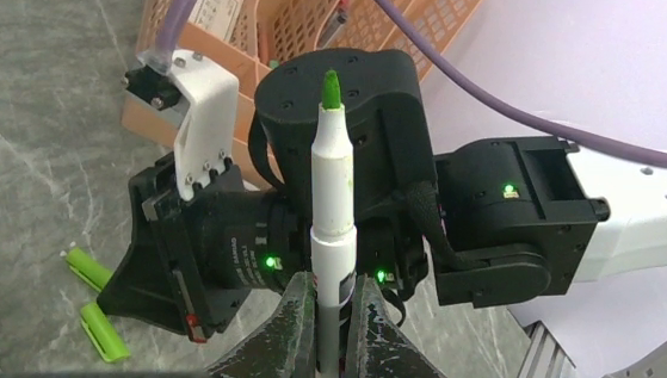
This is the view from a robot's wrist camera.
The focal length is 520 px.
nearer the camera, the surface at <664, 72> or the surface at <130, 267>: The surface at <130, 267>
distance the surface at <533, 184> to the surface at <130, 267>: 23.4 cm
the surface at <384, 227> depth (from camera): 24.3 cm
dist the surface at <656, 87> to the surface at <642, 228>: 51.4 cm
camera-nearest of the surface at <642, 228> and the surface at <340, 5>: The surface at <642, 228>
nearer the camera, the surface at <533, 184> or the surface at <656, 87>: The surface at <533, 184>
